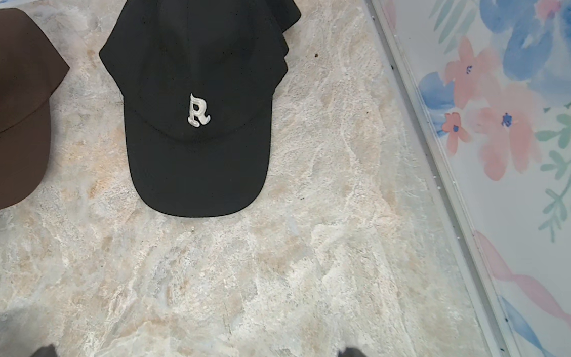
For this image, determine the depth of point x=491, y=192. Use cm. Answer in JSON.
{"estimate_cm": 44.4}

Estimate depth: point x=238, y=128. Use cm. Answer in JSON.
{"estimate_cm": 38.4}

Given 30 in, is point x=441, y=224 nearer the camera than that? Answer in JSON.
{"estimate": true}

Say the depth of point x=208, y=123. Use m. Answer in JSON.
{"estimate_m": 0.352}

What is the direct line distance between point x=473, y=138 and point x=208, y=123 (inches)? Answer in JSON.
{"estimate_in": 12.0}

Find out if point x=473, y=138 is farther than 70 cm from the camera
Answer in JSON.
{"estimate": false}

